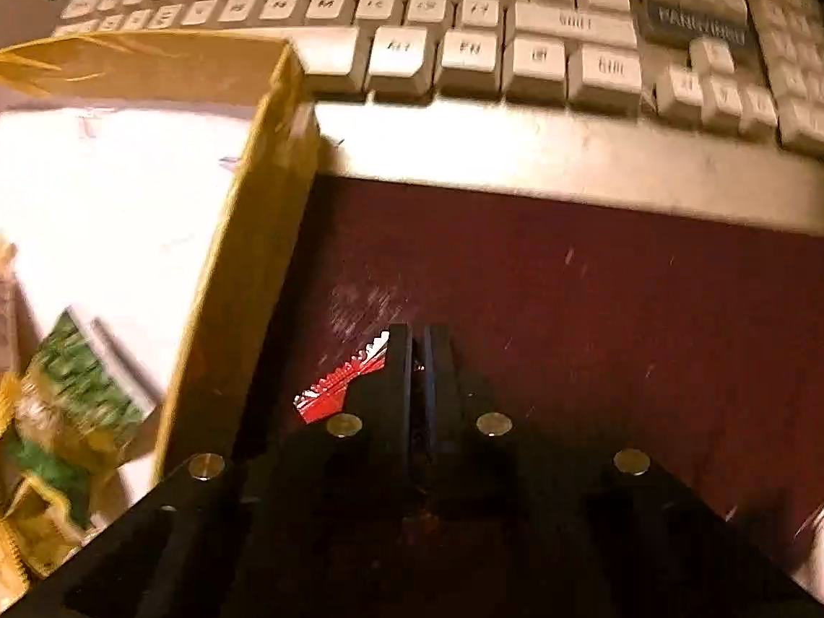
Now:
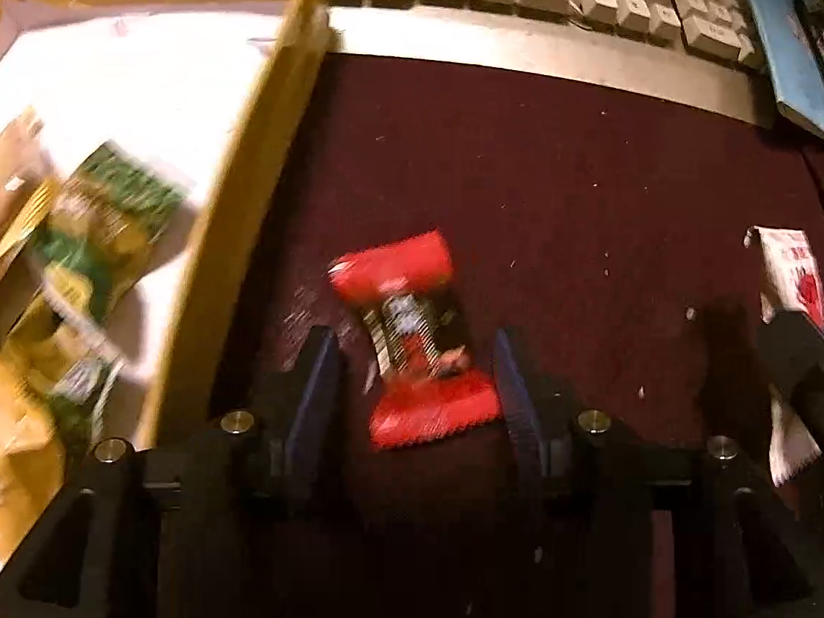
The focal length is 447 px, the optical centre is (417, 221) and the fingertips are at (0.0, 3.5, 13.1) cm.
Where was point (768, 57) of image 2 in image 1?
out of view
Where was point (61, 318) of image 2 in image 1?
[50, 503]
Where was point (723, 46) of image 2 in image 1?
[823, 144]
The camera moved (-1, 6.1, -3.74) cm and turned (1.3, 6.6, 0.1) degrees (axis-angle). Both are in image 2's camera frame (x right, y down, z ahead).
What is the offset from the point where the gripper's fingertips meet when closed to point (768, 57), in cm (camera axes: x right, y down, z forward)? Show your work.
Match in image 1: out of view, so can't triangulate
Depth by eye: about 15.3 cm
Right of the camera: about 16.8 cm
Down from the camera: about -7.9 cm
From the fingertips = (right, down, depth) - fingertips = (16.8, -7.9, 15.3) - (0.0, 3.5, 13.1) = (16.8, -11.4, 2.2) cm
Would the fingertips close on that exact spot? no
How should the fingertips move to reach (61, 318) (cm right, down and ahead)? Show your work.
Match in image 1: (50, 503)
Lens distortion: too large to triangulate
Depth by eye: about 11.1 cm
Right of the camera: about -11.8 cm
Down from the camera: about 3.2 cm
From the fingertips = (right, down, depth) - fingertips = (-11.8, 3.2, 11.1) - (0.0, 3.5, 13.1) = (-11.8, -0.3, -2.0) cm
Would the fingertips close on that exact spot? no
